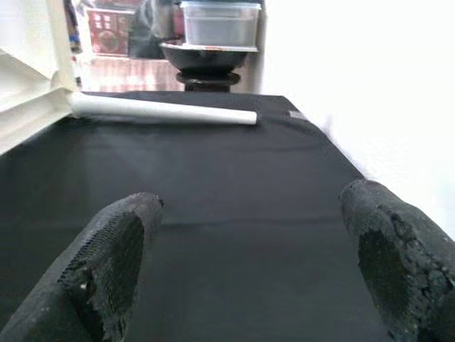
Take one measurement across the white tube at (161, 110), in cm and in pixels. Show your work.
Physical span: about 39.7 cm
Edge pixels: (69, 102), (256, 119)
Apparent span = sqrt((256 - 69)^2 + (119 - 102)^2) = 188 px
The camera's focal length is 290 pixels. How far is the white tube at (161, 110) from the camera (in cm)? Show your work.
Distance = focal length * physical span / apparent span = 290 * 39.7 / 188 = 61.2 cm
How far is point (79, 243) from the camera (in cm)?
6.5
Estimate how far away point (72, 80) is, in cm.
56.2
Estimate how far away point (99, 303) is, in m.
0.06
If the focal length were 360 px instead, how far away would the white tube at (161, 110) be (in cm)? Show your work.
Distance = focal length * physical span / apparent span = 360 * 39.7 / 188 = 76.0 cm
